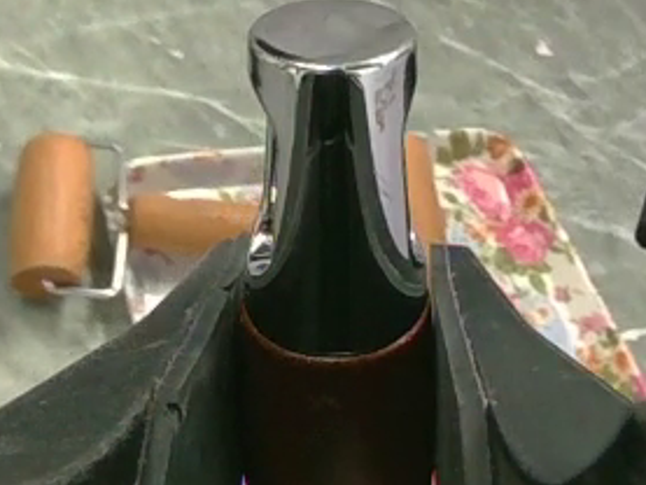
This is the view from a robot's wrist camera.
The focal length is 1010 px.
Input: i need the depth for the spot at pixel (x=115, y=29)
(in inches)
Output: 19 in
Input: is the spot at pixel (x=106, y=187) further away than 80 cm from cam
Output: no
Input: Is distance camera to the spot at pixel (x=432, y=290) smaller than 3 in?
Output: no
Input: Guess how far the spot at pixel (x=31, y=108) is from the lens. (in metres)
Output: 0.44 m
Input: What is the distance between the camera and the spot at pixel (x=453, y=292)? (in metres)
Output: 0.12 m
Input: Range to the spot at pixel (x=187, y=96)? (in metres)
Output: 0.48 m
